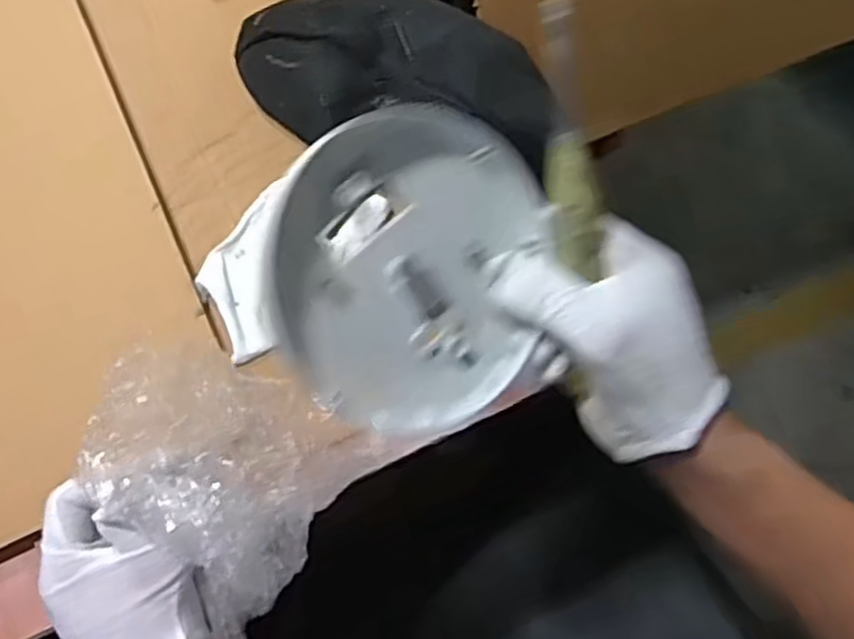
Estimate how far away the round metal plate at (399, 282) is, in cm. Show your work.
Edges: (411, 104), (411, 437)
Physical span: about 14.7 cm
Span in the image = 437 - 104 = 333 px
Focal length: about 750 px
Depth = focal length * physical span / span in the image = 750 * 14.7 / 333 = 33.1 cm
